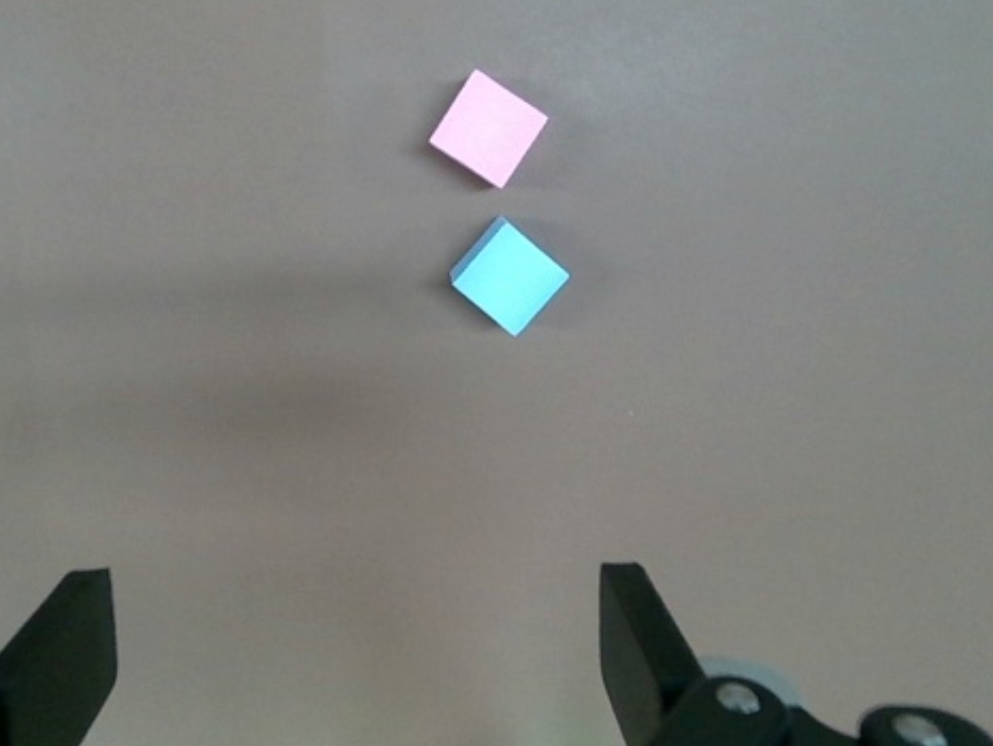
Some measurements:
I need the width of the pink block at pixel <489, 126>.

6.1 cm

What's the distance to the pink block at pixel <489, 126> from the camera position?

57.7 cm

